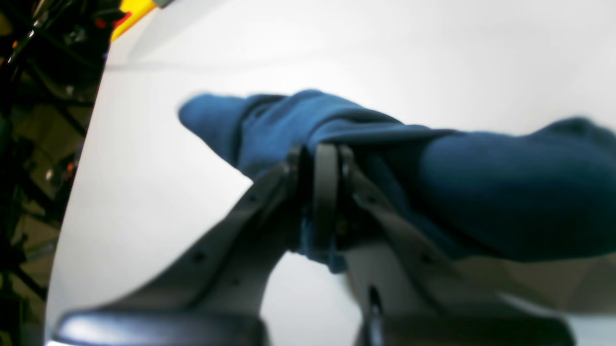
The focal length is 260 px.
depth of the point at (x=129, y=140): 42.4 cm
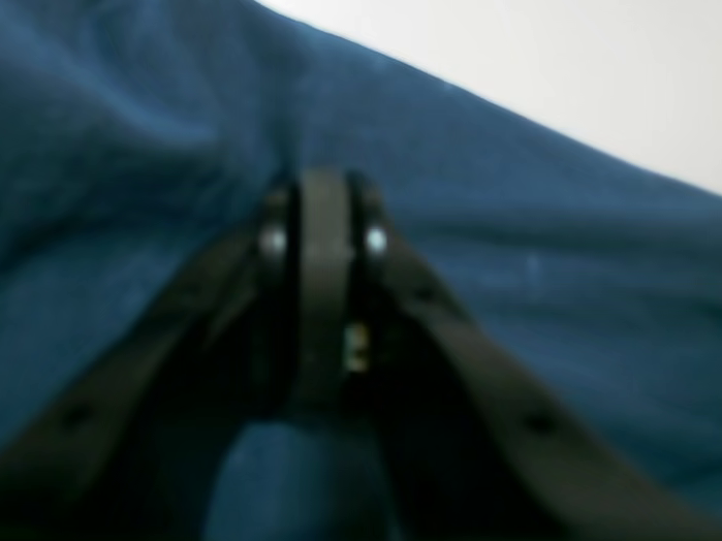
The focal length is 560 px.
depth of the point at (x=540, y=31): 13.7 cm
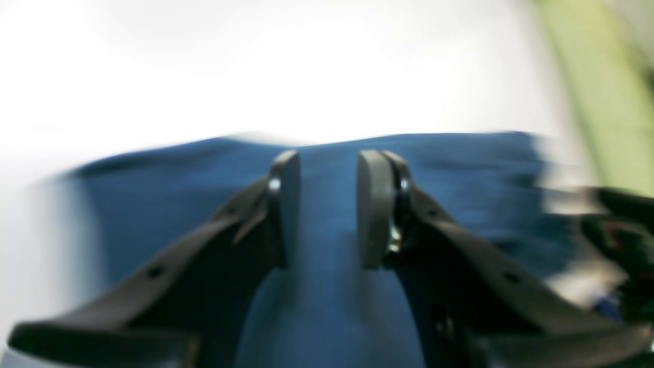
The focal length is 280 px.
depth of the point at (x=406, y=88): 24.5 cm
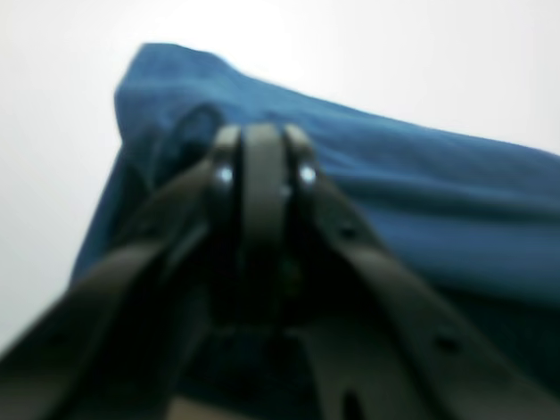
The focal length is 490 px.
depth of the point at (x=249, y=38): 28.1 cm
